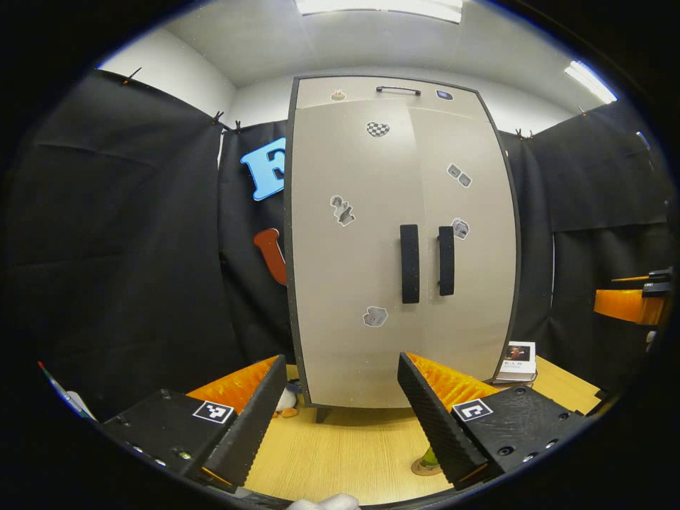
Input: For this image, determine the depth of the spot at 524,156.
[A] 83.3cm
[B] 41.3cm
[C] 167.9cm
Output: [A]
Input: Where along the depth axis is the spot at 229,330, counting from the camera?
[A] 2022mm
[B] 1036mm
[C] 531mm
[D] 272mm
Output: [B]
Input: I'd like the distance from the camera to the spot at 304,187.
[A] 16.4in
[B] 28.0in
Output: [A]
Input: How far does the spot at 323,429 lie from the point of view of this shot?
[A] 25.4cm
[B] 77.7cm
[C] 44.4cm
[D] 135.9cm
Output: [C]
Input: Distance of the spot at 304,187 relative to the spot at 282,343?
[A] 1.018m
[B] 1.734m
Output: [A]
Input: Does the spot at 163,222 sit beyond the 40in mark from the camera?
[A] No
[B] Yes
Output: [A]
